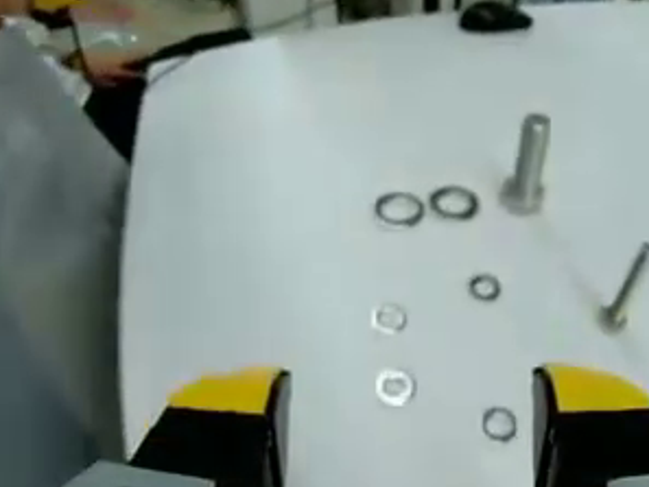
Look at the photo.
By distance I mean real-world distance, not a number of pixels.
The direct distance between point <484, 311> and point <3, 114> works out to 12 in.
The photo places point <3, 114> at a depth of 9 in.
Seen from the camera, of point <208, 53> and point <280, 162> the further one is point <208, 53>.
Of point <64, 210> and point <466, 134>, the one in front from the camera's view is point <64, 210>.
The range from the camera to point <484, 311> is 9 in.
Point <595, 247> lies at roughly 10 in from the camera.
